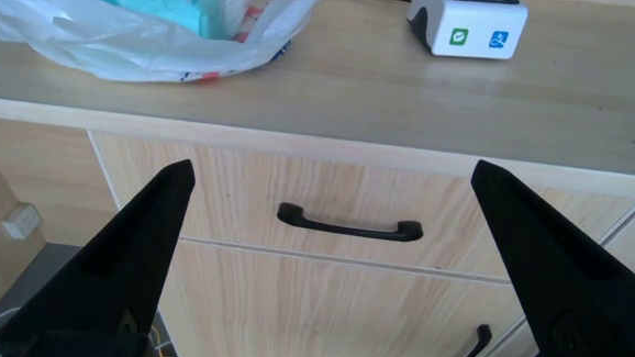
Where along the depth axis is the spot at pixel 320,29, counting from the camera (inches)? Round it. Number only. 17
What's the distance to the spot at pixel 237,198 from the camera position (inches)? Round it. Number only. 12
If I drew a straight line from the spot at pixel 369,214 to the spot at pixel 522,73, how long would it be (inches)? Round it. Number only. 9
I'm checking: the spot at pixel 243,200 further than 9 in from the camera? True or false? True
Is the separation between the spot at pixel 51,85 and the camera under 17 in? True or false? True
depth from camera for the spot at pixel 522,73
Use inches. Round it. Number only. 15
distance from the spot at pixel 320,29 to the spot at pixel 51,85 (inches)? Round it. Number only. 11
